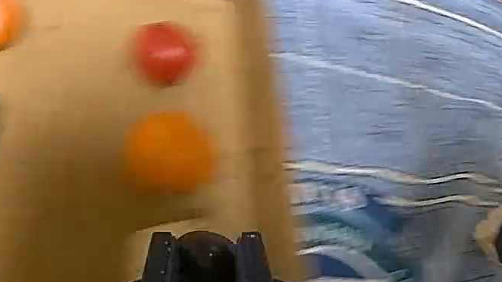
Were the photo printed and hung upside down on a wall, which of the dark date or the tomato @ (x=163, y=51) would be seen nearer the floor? The tomato.
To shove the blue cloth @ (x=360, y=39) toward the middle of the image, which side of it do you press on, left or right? Right.
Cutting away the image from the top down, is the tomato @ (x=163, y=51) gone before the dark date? Yes.
